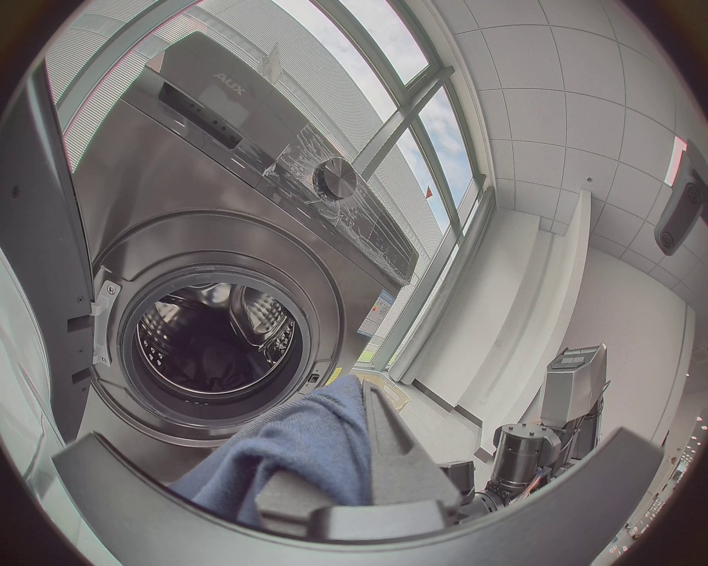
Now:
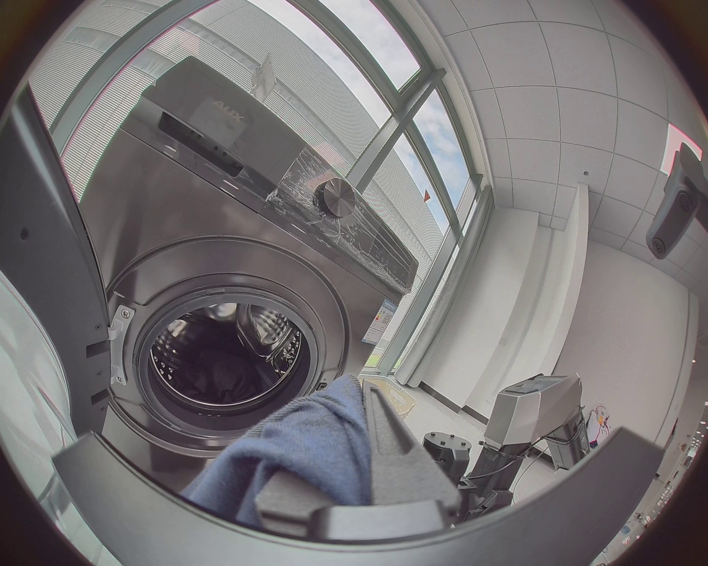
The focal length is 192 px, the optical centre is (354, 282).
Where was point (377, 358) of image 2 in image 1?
[371, 353]
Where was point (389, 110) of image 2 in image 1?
[395, 104]
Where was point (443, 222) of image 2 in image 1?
[443, 220]
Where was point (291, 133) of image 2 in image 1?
[293, 110]
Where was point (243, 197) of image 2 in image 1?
[240, 171]
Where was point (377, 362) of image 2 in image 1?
[372, 358]
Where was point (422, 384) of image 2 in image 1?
[415, 381]
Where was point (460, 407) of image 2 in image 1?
[453, 406]
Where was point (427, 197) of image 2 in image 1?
[429, 194]
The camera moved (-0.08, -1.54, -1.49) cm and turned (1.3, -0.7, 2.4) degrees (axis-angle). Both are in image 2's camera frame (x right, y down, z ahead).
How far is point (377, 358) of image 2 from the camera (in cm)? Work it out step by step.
In image 1: (371, 353)
Lens distortion: small
With the camera's turn undone = (371, 353) rotated by (-1.3, 0.7, -2.4) degrees = (377, 357)
Parallax in y = 357 - 358 = -1 px, too small to triangulate
Depth ≈ 206.9 cm
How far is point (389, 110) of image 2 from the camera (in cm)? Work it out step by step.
In image 1: (395, 104)
Lens distortion: too large to triangulate
Depth ≈ 111.8 cm
